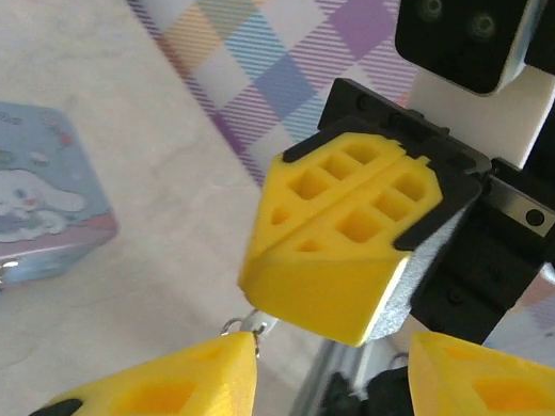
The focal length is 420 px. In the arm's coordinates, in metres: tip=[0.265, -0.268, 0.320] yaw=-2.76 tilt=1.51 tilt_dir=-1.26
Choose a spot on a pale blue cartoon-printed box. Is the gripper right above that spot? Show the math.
Pale blue cartoon-printed box: pixel (36, 194)
Spot straight below the gripper: below the image
Offset right in the image ≈ -0.078 m
Offset up in the image ≈ 0.201 m
Image right, in the arm's axes = (cos(yaw), sin(yaw)) = (cos(-2.76), sin(-2.76)) = (-0.928, -0.372)
Image up, in the arm's axes = (-sin(yaw), cos(yaw)) = (0.372, -0.928)
Move = offset right · image right + offset up · image up = -0.078 · (-0.928, -0.372) + 0.201 · (0.372, -0.928) = (0.147, -0.158) m
Target = tip + move = (0.265, -0.268) + (0.147, -0.158) = (0.412, -0.426) m
Length of the move = √(0.147² + (-0.158)²) = 0.216 m
Lined up (within 0.02 m)? 0.216 ≥ 0.02, so no
